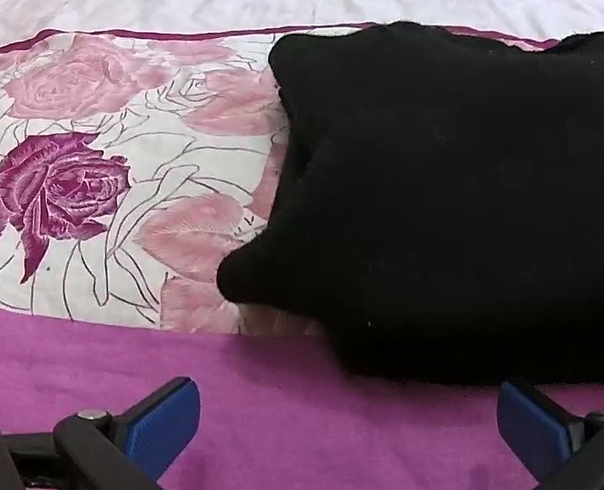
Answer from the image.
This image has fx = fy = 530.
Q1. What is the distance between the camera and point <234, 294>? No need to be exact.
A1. About 18 cm

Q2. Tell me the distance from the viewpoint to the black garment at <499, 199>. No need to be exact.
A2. About 17 cm

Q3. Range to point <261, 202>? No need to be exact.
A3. About 24 cm

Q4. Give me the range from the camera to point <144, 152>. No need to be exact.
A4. About 27 cm

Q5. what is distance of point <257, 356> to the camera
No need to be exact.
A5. About 19 cm

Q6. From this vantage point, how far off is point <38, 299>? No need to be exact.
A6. About 21 cm

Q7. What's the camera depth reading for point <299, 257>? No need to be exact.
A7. About 16 cm

